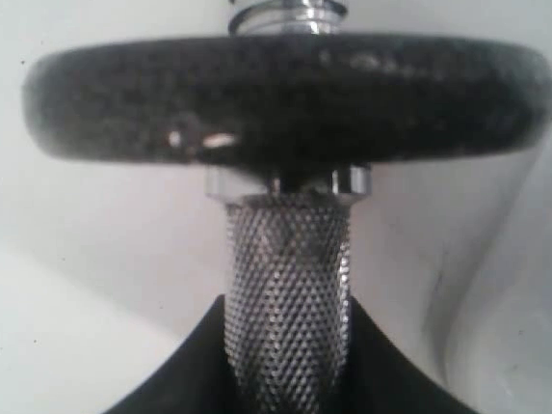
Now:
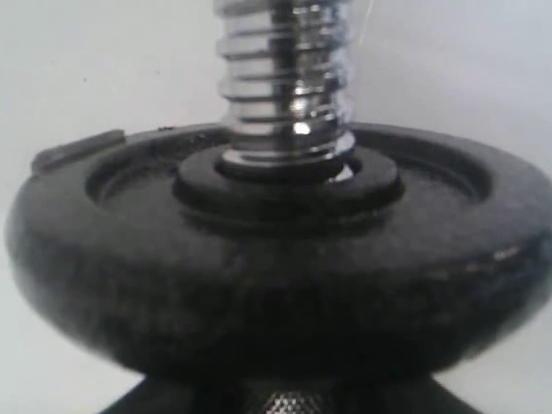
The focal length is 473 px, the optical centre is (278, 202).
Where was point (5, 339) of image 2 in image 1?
[178, 257]
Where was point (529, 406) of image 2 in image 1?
out of view
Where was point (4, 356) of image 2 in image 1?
[173, 278]
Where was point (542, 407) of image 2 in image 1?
out of view
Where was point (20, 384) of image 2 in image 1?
[184, 316]
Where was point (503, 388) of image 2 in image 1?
out of view
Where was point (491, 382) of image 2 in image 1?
out of view
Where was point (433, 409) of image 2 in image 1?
on the gripper
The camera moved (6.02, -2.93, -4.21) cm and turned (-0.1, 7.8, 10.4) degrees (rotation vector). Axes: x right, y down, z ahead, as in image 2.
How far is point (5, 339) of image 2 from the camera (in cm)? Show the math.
In image 1: (178, 257)
Lens distortion: small
Corrected for the turn = (178, 257) rotated by (0.1, -7.8, -10.4) degrees = (121, 282)
Parallax in x = 121 - 5 = 116 px
Pixels from centre = 121 - 278 = -157 px
Depth = (focal length × move right - pixels from centre × move ahead) / parallax = (473 × 6.02 - (-157) × (-4.21)) / 116 = (2847.46 - 660.97) / 116 = 2186.49 / 116 = 18.8 cm
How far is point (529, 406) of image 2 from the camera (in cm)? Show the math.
In image 1: out of view, so can't triangulate
Depth ≈ 20.8 cm
